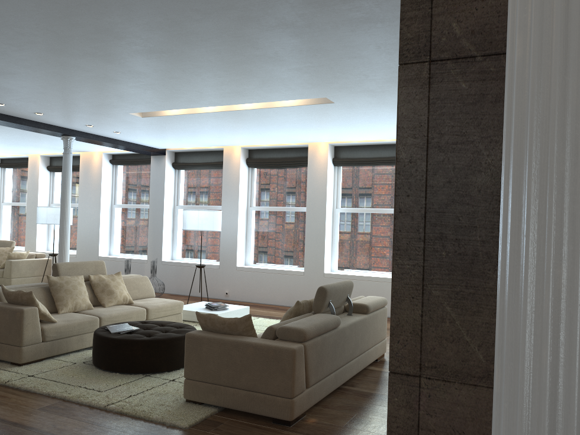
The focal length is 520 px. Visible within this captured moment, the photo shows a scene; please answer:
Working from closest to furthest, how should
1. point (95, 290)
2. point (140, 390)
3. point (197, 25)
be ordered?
point (197, 25) → point (140, 390) → point (95, 290)

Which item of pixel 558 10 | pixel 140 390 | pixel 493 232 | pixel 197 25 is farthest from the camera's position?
pixel 140 390

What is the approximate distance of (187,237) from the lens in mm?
11164

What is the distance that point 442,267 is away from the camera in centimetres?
164

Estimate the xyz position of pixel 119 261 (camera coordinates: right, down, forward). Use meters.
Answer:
(-3.74, 0.96, 11.54)

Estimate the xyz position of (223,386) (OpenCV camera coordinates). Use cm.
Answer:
(-52, 133, 413)

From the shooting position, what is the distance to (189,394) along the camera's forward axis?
14.0 ft

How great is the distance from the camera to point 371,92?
5774 mm

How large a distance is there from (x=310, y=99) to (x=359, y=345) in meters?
3.05

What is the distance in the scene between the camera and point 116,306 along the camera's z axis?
6.67 m

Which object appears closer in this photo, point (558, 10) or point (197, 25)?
point (558, 10)

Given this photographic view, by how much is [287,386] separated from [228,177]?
690 centimetres

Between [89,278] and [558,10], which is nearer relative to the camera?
[558,10]

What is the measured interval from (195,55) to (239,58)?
39cm

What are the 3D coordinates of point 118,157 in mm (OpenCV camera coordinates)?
(-3923, -1377, 12029)

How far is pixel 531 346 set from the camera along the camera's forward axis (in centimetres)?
41

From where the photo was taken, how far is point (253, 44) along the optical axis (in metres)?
4.40

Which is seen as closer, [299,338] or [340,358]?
[299,338]

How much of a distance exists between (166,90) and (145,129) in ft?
9.18

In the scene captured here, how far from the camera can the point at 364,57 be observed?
4613 millimetres

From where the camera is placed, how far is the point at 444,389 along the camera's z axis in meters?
1.63

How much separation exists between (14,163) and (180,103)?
8904 mm

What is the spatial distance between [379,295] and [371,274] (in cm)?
52
